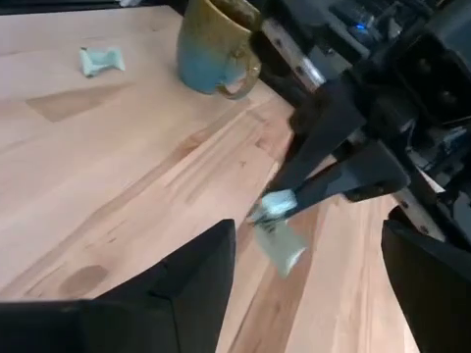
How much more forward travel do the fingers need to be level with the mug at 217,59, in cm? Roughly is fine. Roughly 31 cm.
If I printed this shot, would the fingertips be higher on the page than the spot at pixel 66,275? Yes.
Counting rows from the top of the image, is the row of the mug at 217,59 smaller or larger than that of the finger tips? Smaller.
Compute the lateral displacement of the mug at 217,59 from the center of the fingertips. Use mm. Left 90 mm.
